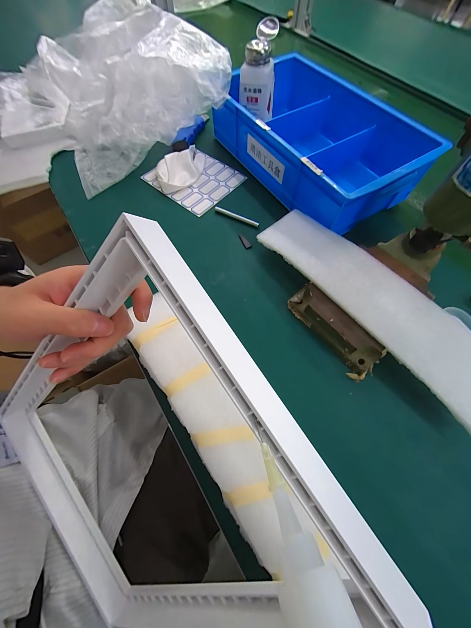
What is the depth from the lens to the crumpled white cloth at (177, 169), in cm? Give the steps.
Edges: (157, 179), (205, 159)
Physical span across the line of sight ≈ 9.4 cm
Span in pixels = √((205 − 157)² + (179 − 159)²) = 52 px
Focal length ≈ 220 px
Depth = focal length × physical span / span in pixels = 220 × 9.4 / 52 = 39.8 cm
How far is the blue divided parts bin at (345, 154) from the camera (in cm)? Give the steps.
Edges: (231, 78), (416, 186)
Physical span across the line of sight ≈ 36.1 cm
Span in pixels = √((416 − 231)² + (186 − 78)²) = 214 px
Depth = focal length × physical span / span in pixels = 220 × 36.1 / 214 = 37.1 cm
